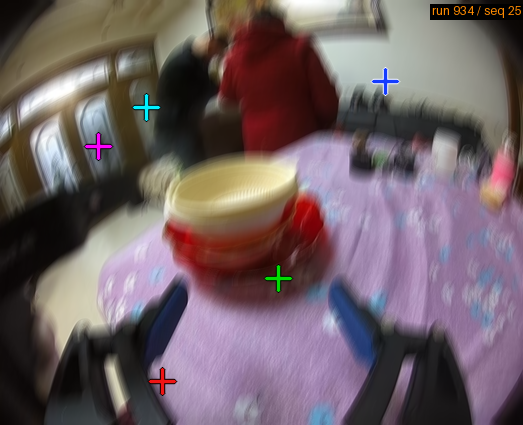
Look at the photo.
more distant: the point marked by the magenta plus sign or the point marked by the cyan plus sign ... the point marked by the cyan plus sign
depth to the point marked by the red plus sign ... 0.13 meters
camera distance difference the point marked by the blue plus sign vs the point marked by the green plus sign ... 0.82 meters
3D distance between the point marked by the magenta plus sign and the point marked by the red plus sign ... 3.07 meters
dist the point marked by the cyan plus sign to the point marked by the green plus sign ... 3.34 meters
